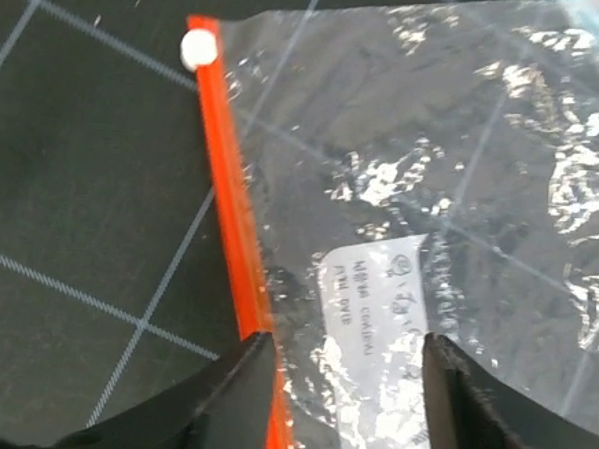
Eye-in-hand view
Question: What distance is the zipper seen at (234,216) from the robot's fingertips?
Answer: around 4.7in

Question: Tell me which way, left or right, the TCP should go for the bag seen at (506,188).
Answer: right

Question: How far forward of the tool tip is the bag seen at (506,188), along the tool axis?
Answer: around 5.5in

